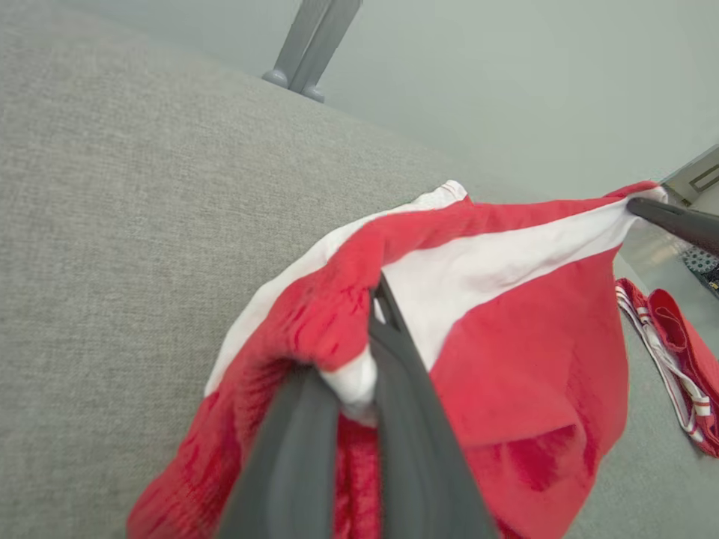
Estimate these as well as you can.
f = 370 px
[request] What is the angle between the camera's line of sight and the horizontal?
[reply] 42 deg.
